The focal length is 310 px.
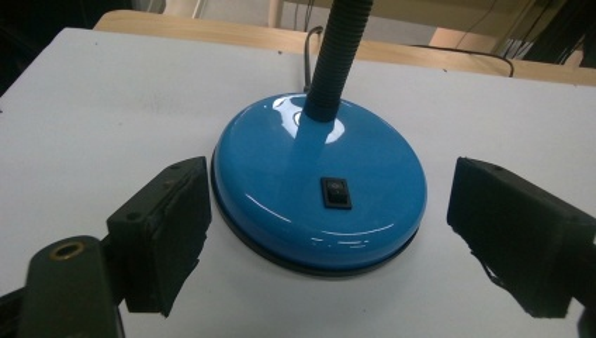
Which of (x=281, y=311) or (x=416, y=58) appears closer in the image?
(x=281, y=311)

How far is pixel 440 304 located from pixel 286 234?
3.69 inches

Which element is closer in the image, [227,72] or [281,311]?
[281,311]

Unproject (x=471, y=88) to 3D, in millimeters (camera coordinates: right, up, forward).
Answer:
(203, 95, 356)

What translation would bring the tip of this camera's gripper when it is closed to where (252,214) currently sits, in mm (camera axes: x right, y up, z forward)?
(-34, -16, 48)

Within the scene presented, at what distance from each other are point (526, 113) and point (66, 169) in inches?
16.92

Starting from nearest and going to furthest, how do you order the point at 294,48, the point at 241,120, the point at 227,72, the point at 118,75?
the point at 241,120
the point at 118,75
the point at 227,72
the point at 294,48

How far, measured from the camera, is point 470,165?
0.093 m

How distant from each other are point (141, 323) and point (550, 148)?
0.370 metres

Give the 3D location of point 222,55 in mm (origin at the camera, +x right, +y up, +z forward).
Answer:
(-75, 114, 305)

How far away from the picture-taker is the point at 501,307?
0.171 m

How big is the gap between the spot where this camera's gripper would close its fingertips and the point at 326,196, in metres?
0.056

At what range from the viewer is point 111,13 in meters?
0.358

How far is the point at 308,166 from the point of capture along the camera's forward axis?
7.24 inches

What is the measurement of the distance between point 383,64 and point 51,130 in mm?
319

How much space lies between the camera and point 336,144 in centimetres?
20.2

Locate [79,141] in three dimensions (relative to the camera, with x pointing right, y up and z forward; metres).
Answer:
(-0.142, 0.018, 0.196)

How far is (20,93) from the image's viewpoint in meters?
0.217

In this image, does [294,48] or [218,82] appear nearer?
[218,82]

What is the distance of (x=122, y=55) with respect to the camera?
10.70 inches

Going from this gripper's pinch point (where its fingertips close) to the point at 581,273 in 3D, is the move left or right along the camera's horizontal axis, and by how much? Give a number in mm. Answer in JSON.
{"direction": "right", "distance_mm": 52}

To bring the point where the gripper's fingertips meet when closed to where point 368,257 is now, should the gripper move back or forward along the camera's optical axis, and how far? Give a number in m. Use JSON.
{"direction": "forward", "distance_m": 0.050}

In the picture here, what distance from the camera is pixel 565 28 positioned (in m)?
1.152

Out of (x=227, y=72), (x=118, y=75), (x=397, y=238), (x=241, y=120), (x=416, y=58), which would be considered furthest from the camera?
(x=416, y=58)

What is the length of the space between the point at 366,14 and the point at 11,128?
231mm

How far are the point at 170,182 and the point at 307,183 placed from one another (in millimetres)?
103

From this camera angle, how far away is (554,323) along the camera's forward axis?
17.1cm
